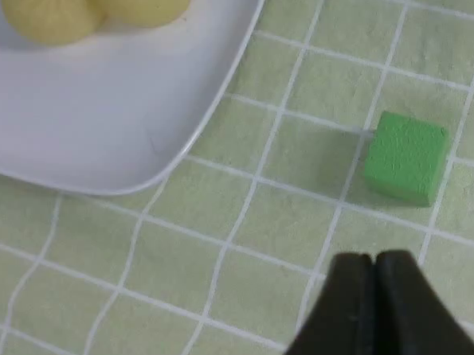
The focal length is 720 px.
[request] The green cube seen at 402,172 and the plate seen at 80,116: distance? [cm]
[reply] 19.3 centimetres.
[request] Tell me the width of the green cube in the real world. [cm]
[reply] 3.7 centimetres.
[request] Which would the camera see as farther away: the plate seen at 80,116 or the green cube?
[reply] The plate.
